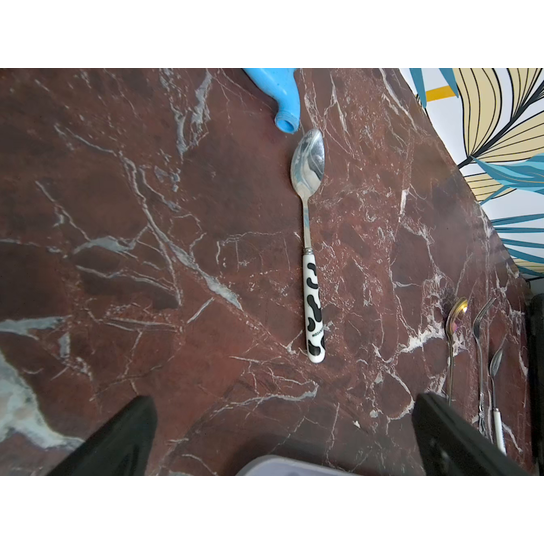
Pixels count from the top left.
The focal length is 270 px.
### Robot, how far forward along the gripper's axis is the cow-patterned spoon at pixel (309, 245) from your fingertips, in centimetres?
14.9 cm

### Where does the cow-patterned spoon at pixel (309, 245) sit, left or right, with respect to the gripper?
right

